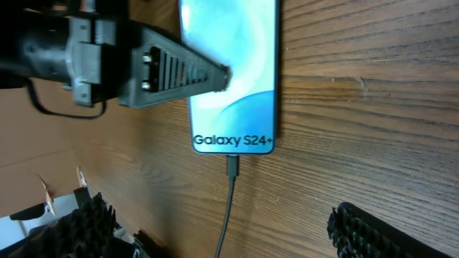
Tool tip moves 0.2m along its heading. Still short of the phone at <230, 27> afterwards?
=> No.
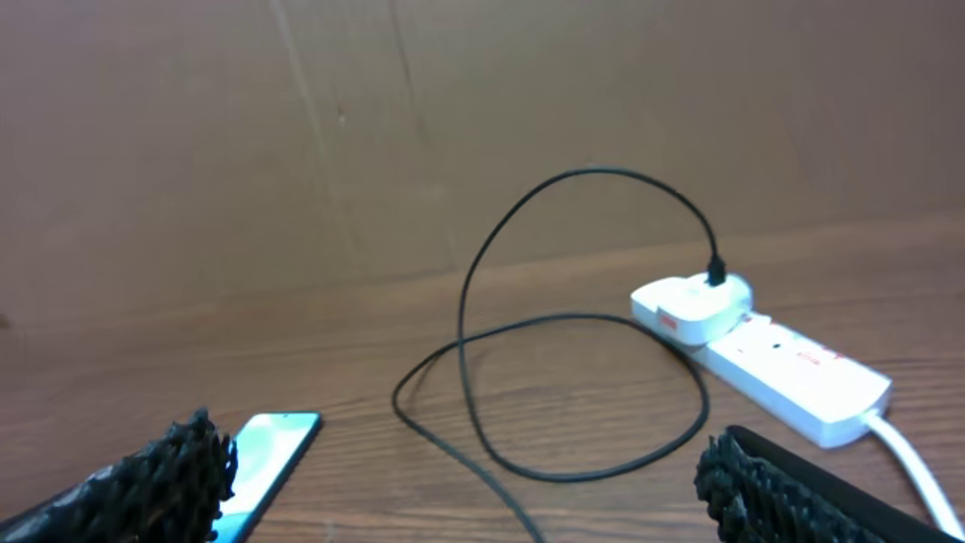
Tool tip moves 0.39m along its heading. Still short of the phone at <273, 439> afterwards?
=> No.
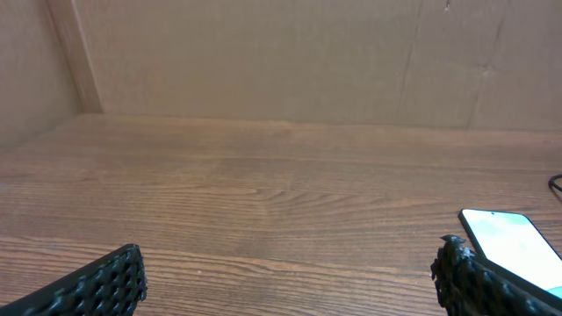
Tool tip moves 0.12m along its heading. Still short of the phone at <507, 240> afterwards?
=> Yes.
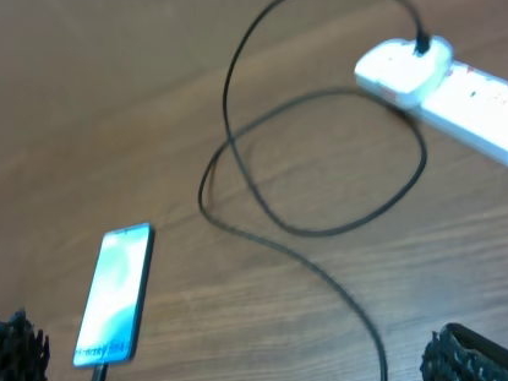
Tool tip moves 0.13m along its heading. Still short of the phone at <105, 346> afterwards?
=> Yes.
